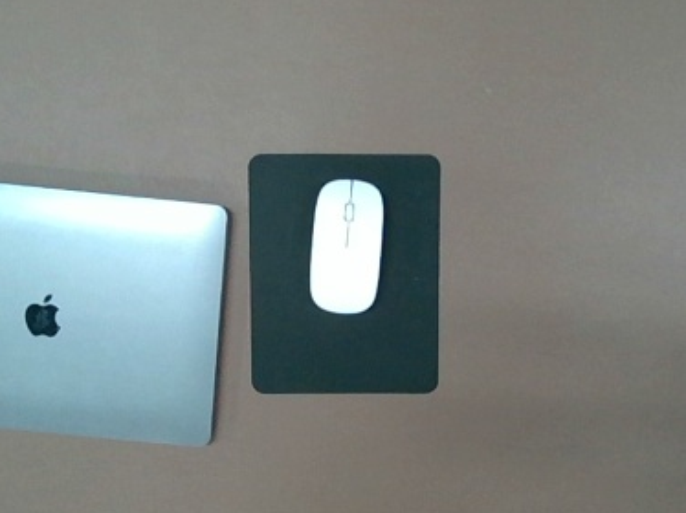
17 inches — is point (611,211) closer than that to the camera?
[1] No [2] Yes
[1] No
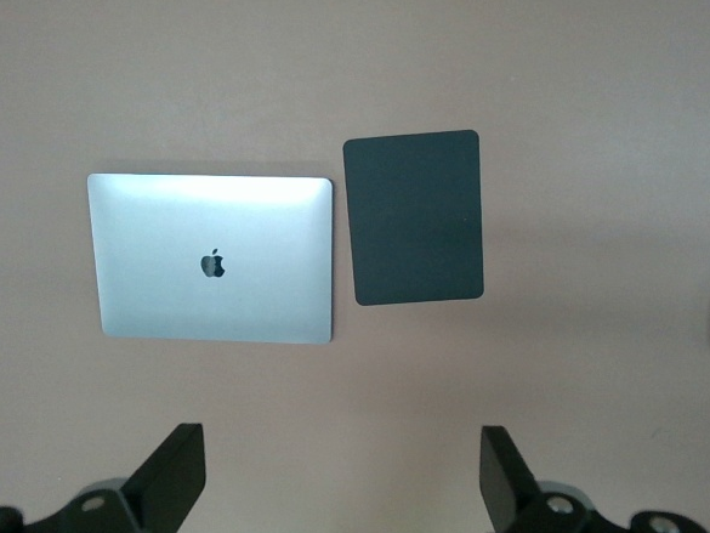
40 inches — is point (327,398) closer than that to the camera?
[1] Yes [2] No
[1] Yes
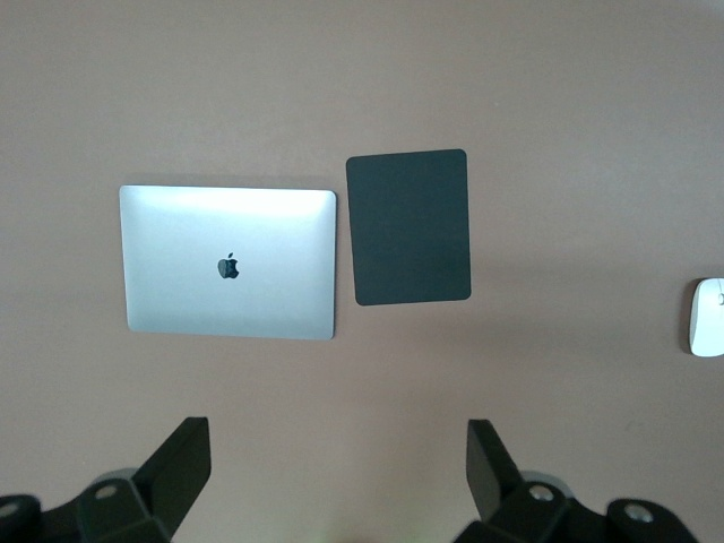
20 inches — is point (233,413) closer than that to the camera?
[1] Yes [2] No
[2] No
